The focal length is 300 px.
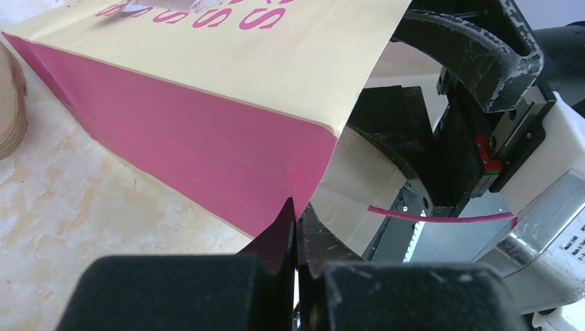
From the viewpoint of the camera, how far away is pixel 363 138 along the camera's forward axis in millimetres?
218

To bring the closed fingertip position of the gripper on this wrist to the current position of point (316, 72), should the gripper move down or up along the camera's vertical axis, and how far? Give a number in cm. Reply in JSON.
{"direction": "up", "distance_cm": 5.2}

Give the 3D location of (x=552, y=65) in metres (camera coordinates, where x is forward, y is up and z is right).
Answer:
(0.117, 0.040, 0.101)

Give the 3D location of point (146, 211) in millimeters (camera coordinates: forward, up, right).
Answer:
(301, -46, -153)

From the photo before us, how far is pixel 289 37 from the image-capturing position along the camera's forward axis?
4.84 inches

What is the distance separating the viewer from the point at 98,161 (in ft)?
0.95

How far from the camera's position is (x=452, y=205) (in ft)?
0.57

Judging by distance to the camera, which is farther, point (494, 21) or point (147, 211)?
point (147, 211)

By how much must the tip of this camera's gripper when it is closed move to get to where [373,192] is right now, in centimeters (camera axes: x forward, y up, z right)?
(5.5, 0.1, 5.2)

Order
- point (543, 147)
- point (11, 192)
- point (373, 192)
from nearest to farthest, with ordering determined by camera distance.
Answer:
1. point (543, 147)
2. point (373, 192)
3. point (11, 192)

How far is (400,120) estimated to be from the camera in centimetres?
20.9

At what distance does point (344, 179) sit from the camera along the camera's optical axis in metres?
0.21

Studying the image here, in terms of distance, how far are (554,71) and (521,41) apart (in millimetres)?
36

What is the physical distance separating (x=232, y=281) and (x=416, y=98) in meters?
0.22

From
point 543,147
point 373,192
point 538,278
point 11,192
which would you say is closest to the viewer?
point 538,278

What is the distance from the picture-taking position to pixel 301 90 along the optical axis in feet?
0.33

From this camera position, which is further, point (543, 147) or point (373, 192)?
point (373, 192)

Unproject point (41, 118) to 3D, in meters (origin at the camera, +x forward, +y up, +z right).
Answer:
(0.274, 0.044, -0.238)

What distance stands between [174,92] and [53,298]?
0.25 meters

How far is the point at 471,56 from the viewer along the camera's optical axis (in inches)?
4.20

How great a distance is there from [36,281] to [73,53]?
0.20 m

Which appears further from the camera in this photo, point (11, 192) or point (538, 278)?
point (11, 192)

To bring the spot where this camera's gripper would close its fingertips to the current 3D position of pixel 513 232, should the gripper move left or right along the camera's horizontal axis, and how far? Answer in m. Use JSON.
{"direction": "right", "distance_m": 0.070}

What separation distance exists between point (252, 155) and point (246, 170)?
0.047 ft

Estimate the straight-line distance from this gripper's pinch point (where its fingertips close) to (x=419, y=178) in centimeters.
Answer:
8.4

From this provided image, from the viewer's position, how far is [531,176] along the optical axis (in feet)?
0.40

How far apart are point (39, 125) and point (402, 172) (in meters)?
0.32
